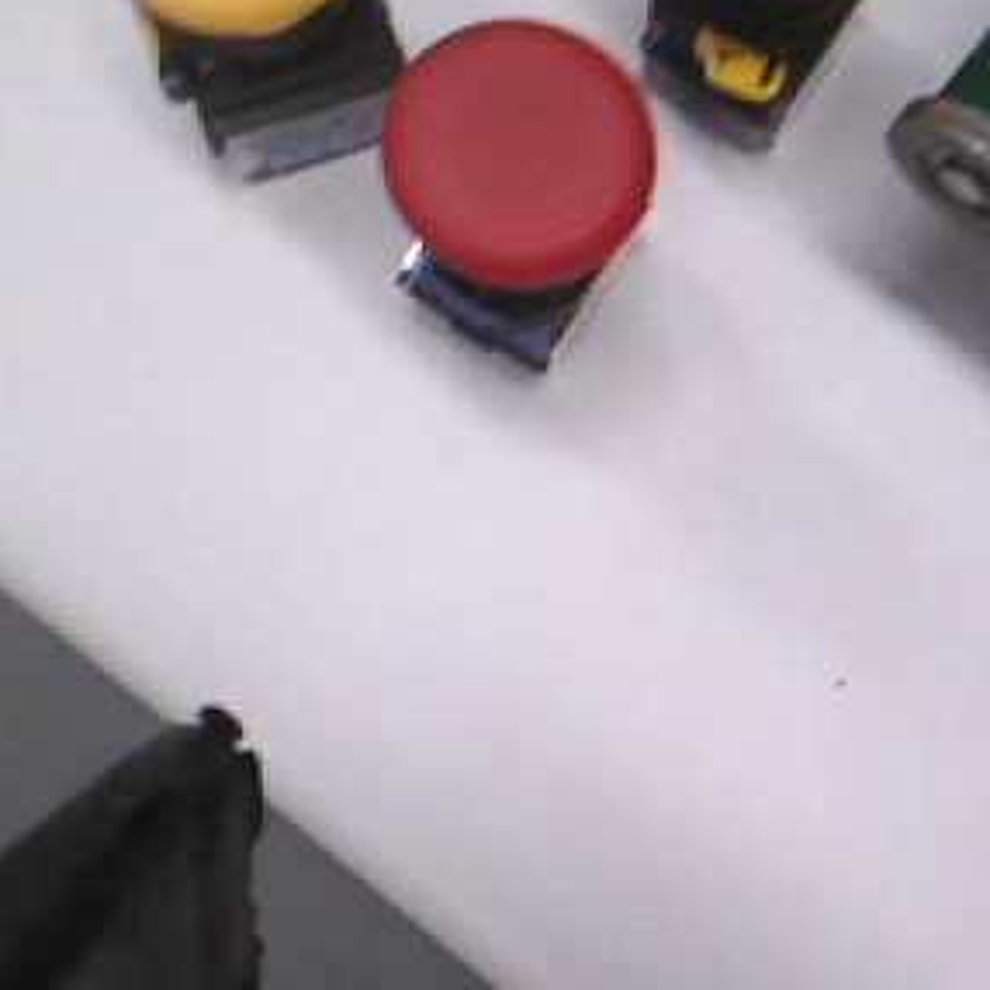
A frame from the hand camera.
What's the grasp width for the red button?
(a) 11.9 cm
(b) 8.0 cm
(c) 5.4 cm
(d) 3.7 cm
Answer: d
